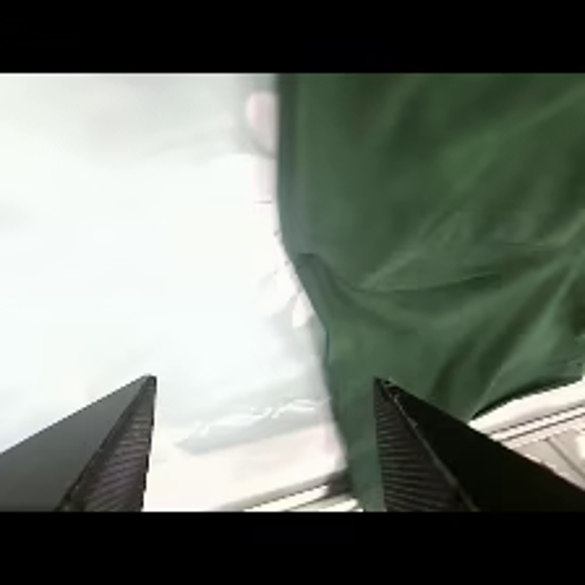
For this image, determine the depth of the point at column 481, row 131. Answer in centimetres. 23.8 centimetres, roughly.
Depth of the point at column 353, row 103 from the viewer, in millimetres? It's roughly 200 millimetres from the lens.
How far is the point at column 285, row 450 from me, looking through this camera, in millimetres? Close to 325 millimetres.
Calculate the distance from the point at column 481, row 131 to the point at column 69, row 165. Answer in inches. Looks like 6.1 inches.
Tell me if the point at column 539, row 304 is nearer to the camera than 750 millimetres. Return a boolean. true
